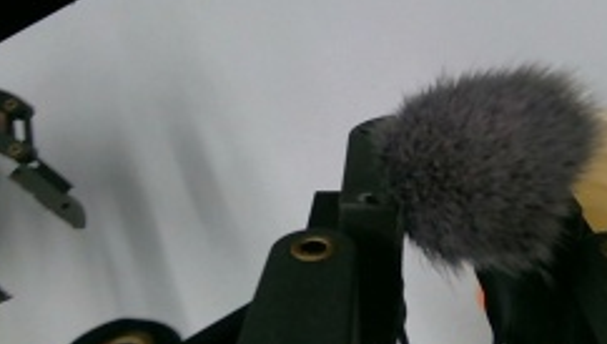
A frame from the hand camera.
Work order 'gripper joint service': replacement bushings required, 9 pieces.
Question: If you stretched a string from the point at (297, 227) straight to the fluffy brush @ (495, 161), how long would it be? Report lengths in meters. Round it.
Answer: 0.28 m

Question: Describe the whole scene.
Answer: Dark gripper parts with brass-coloured fittings are seen against a pale, plain surface. A fuzzy grey object sits on the right, next to one of the gripper's jaws, while part of another jaw shows on the left.

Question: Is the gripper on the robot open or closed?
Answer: Open

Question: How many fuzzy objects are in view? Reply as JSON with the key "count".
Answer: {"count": 1}

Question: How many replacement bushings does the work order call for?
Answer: The work order calls for 9 pieces.

